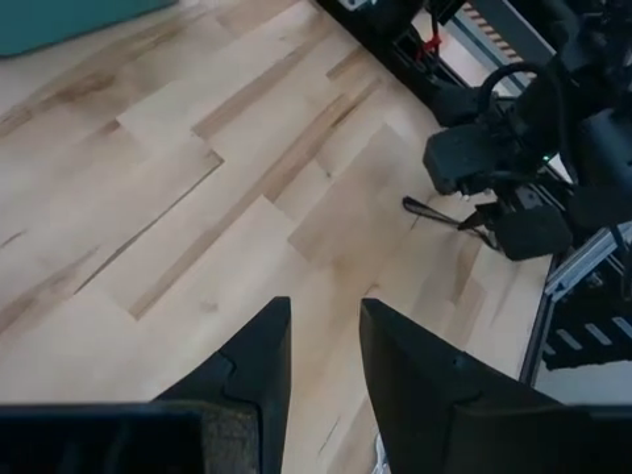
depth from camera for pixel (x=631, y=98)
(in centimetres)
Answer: about 29.0 cm
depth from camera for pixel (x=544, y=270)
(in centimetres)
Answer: about 53.7 cm
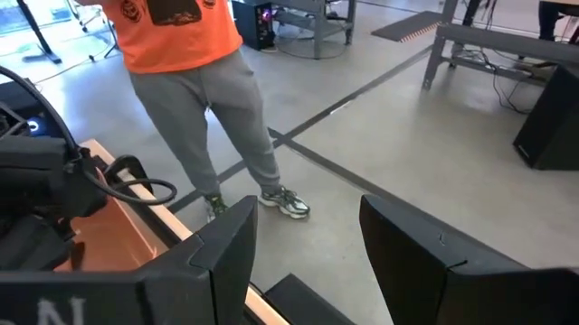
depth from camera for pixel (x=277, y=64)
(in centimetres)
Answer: about 313.3 cm
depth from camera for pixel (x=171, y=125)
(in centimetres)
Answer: about 104.4 cm
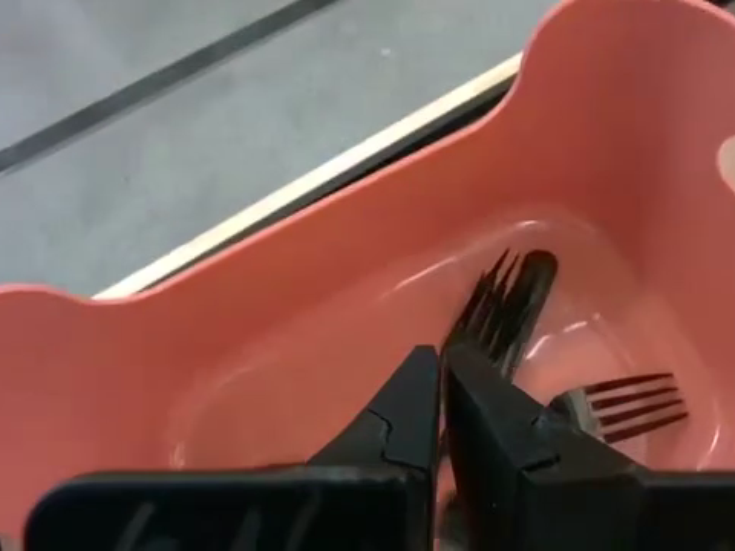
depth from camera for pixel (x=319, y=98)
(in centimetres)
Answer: about 135.8 cm
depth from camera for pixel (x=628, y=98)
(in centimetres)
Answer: about 17.6 cm
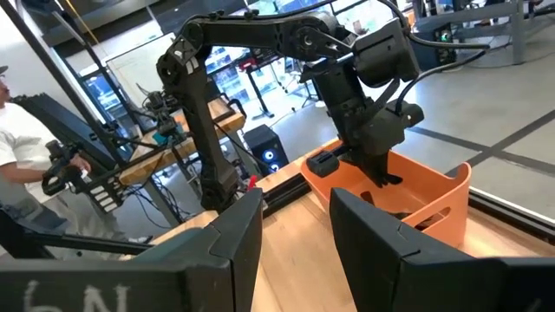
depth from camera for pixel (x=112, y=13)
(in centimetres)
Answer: about 366.0 cm
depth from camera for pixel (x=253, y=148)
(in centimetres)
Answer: about 212.7 cm
